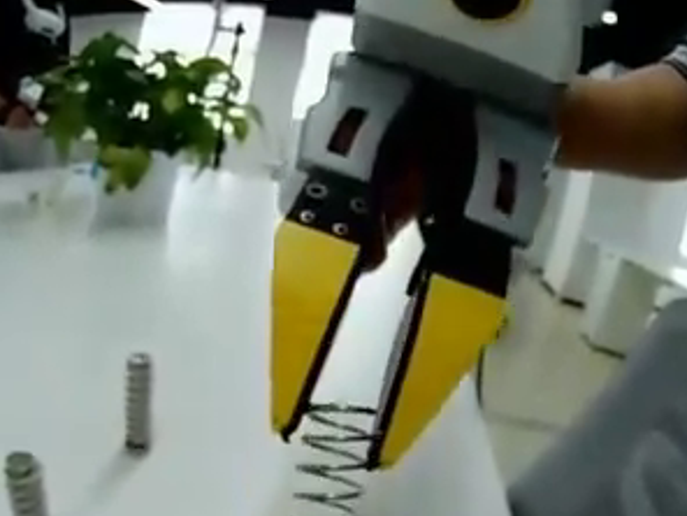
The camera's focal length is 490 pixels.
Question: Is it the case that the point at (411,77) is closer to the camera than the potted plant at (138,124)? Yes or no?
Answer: yes

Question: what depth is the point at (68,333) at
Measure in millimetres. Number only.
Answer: 359

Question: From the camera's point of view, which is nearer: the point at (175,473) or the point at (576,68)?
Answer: point at (576,68)

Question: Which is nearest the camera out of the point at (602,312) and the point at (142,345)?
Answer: point at (142,345)

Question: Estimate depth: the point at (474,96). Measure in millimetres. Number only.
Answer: 167

